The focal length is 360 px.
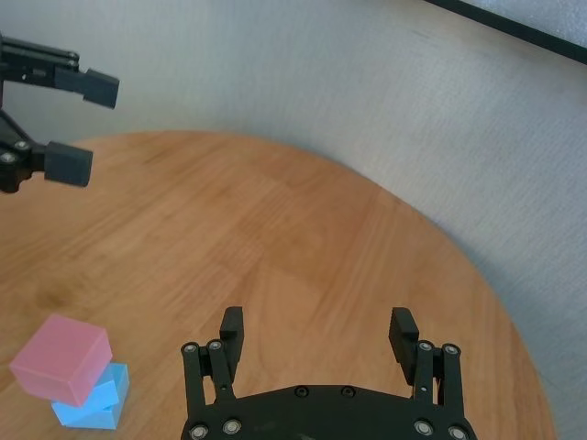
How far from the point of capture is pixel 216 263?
0.358 m

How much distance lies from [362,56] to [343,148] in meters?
0.135

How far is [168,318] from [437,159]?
1.245 feet

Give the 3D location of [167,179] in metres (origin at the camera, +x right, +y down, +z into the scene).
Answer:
(-0.152, -0.052, 0.435)

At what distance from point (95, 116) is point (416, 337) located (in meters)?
1.154

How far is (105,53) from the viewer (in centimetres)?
87.4

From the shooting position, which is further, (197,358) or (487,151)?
(487,151)

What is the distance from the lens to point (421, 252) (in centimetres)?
45.2

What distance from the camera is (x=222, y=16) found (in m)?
0.599

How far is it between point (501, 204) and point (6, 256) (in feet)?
1.726

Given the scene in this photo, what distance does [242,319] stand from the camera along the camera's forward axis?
0.157 m

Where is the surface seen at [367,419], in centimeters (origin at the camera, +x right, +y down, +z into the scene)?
(2.1, 5.7, 10.3)

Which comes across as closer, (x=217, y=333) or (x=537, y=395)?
(x=217, y=333)

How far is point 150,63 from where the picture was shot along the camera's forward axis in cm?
77.2

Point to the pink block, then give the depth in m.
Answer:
(60, 358), 0.179 m

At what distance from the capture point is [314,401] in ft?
0.357

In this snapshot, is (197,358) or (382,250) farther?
(382,250)

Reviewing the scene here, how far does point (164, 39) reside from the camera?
0.710 metres
